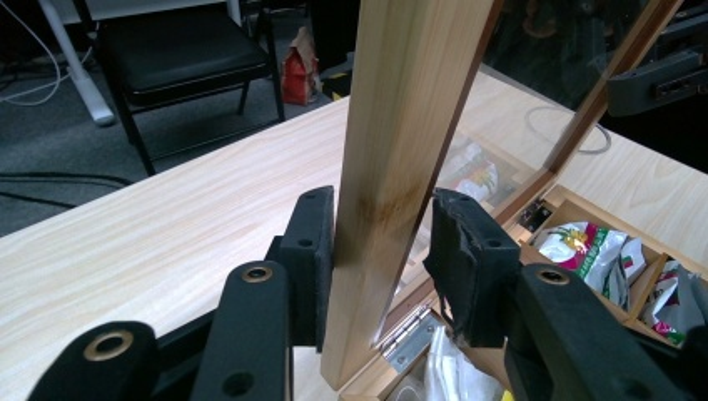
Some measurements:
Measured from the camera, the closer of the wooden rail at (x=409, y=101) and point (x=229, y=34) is the wooden rail at (x=409, y=101).
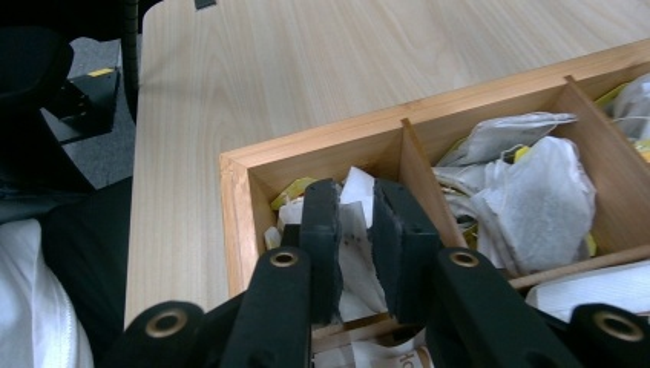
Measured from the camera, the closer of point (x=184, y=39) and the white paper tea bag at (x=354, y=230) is the white paper tea bag at (x=354, y=230).
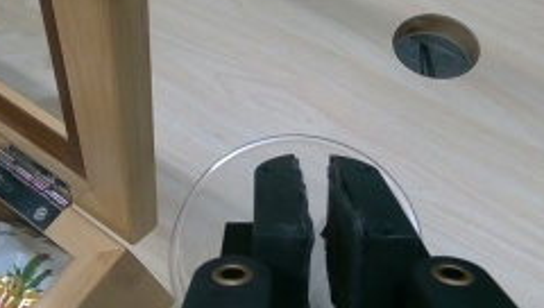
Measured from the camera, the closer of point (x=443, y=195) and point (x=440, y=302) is point (x=440, y=302).
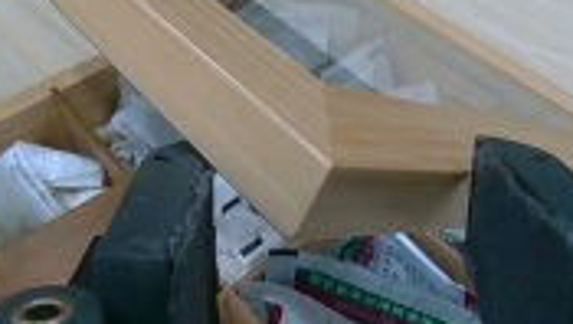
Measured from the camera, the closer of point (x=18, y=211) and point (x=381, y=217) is point (x=381, y=217).
